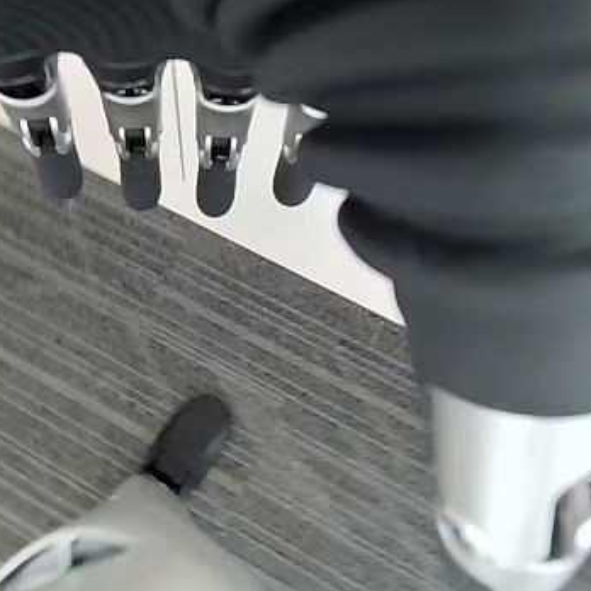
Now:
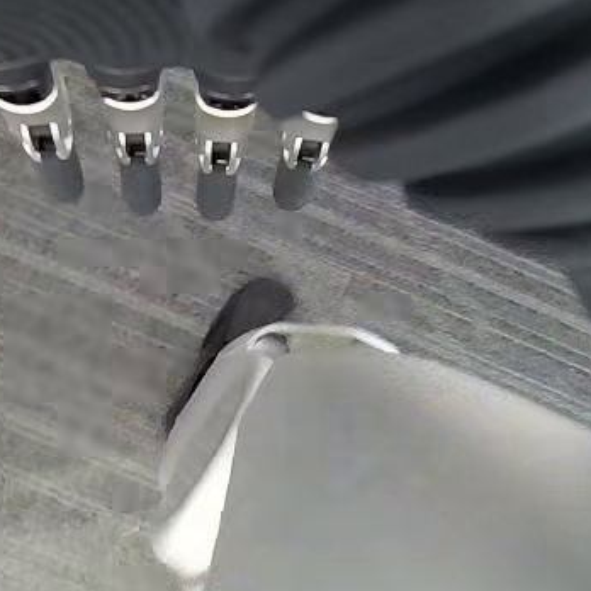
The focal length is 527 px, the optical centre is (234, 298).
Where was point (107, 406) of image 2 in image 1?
[64, 497]
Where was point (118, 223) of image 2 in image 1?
[94, 339]
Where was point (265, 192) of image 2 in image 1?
[219, 322]
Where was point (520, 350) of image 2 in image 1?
[435, 484]
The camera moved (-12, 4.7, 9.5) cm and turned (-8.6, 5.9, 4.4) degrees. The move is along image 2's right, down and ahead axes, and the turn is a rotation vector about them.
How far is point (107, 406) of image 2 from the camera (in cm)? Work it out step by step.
Match in image 1: (64, 497)
Lens distortion: small
Corrected for the turn = (64, 497) rotated by (8.6, -5.9, -4.4) degrees = (24, 431)
Disparity in x = 24 - 107 = -83 px
Pixels from centre = 24 - 234 = -210 px
Depth = (focal length * move right - pixels from centre * move ahead) / disparity = (527 * (-12) - (-210) * 9.5) / (-83) = (-6324 - (-1995)) / (-83) = -4329 / (-83) = 52.2 cm
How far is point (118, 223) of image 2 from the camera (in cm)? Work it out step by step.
Match in image 1: (94, 339)
Lens distortion: small
Corrected for the turn = (94, 339) rotated by (8.6, -5.9, -4.4) degrees = (35, 273)
Disparity in x = 35 - 118 = -83 px
Pixels from centre = 35 - 234 = -199 px
Depth = (focal length * move right - pixels from centre * move ahead) / disparity = (527 * (-12) - (-199) * 9.5) / (-83) = (-6324 - (-1890.5)) / (-83) = -4433.5 / (-83) = 53.4 cm
